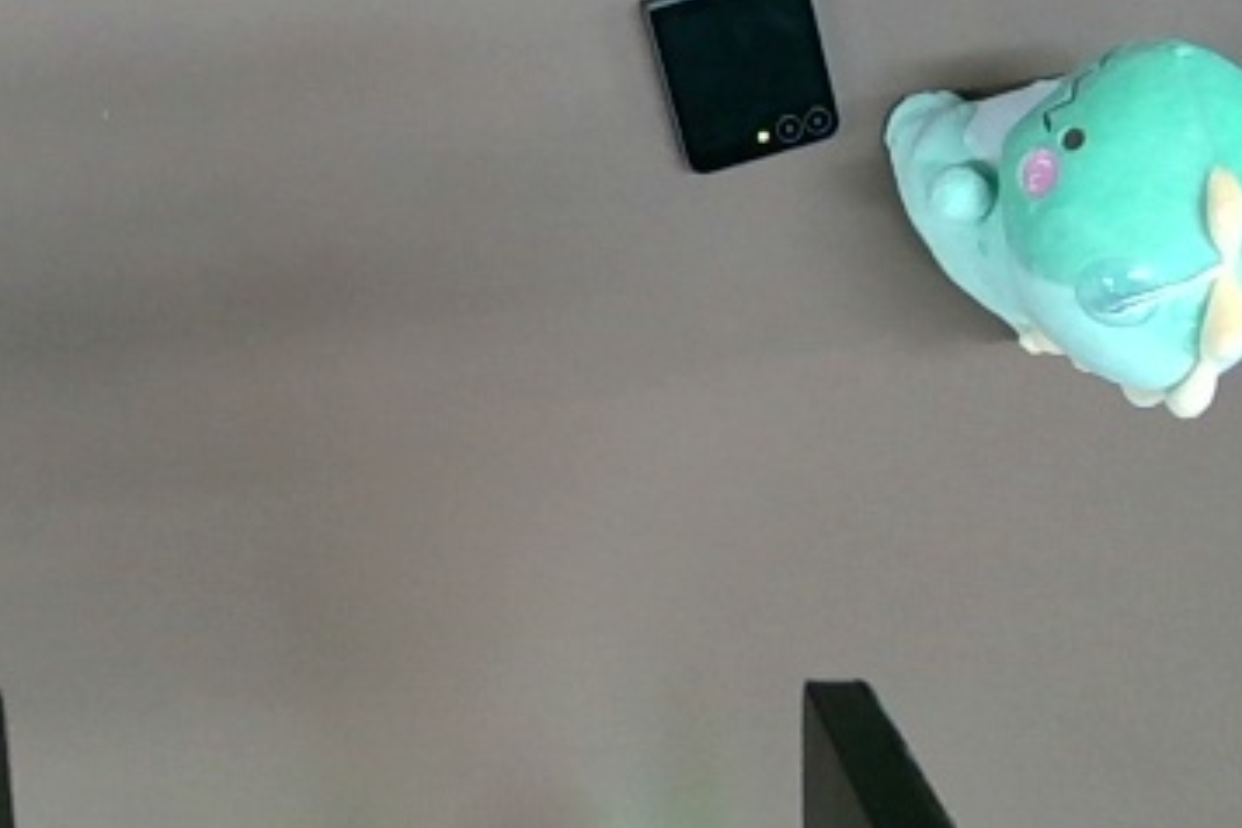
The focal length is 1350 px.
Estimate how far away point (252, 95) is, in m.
0.602
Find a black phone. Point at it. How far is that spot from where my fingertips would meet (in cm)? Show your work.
Where the fingertips would meet: pixel (407, 711), depth ≈ 16.4 cm
Black phone: pixel (739, 33), depth ≈ 58.6 cm
Ahead = object depth − fingertip depth = 58.6 − 16.4 = 42.2 cm
Right of the fingertips ≈ 11.7 cm
Down from the fingertips ≈ -14.2 cm
Straight-line distance = √(ahead² + right² + down²) = √(42.2² + 11.7² + (-14.2)²) = 46.0 cm
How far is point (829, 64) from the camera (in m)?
0.596
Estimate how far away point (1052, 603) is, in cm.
67.0
